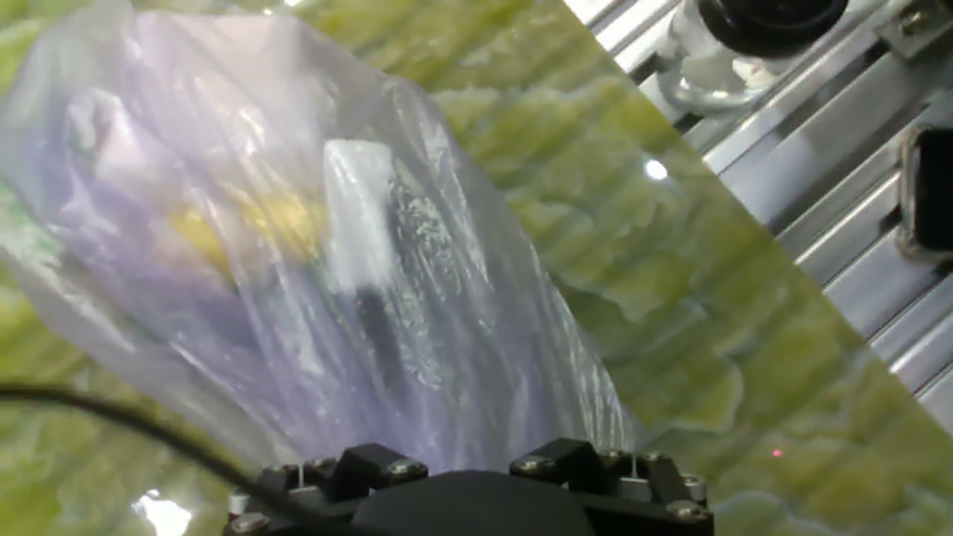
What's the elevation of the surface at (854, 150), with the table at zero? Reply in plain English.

It's 0.0 in up.

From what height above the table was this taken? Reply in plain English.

It's 15.5 in up.

